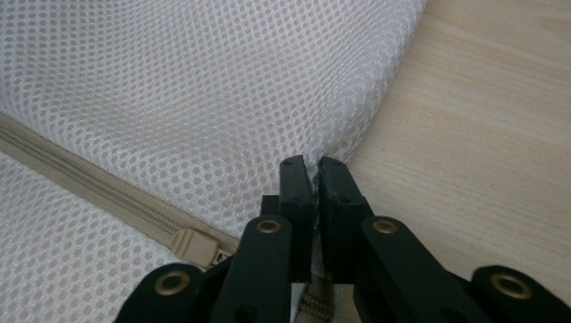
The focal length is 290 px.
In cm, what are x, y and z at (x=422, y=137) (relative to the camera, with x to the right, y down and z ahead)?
(5.8, -1.0, 12.3)

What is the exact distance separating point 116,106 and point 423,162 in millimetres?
128

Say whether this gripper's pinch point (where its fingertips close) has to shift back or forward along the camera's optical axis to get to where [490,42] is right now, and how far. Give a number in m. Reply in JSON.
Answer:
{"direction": "forward", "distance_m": 0.027}

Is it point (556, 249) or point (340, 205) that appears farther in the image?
point (556, 249)

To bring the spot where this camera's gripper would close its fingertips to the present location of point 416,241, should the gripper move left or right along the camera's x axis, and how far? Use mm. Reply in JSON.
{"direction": "right", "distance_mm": 20}

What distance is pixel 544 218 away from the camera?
10.8 centimetres

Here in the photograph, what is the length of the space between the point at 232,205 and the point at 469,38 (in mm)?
138

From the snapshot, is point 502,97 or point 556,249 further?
point 502,97

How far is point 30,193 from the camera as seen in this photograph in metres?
0.102

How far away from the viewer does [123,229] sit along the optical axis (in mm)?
94

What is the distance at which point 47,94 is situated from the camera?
13.2 centimetres

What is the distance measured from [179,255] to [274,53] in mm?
90

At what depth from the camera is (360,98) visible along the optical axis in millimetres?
99

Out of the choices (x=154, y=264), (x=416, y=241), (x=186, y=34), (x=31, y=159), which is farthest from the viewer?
(x=186, y=34)

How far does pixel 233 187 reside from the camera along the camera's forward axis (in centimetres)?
9.6

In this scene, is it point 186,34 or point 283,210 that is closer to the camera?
point 283,210

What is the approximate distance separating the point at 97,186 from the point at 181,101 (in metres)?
0.044

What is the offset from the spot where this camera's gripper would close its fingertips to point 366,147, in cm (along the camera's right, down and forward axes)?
(2.6, -1.2, 1.1)

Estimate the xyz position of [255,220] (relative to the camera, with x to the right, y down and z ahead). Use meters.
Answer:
(-0.007, 0.014, 0.071)

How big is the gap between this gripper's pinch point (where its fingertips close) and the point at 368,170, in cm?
2.7

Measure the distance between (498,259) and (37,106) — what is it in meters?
0.191

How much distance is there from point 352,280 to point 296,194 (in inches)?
1.03

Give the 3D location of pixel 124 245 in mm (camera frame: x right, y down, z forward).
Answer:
(-51, 27, 92)

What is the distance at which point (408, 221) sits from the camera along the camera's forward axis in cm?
11.1

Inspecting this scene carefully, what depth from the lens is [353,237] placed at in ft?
0.238

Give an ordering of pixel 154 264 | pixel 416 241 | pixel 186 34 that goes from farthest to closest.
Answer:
1. pixel 186 34
2. pixel 154 264
3. pixel 416 241

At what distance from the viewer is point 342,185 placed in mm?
79
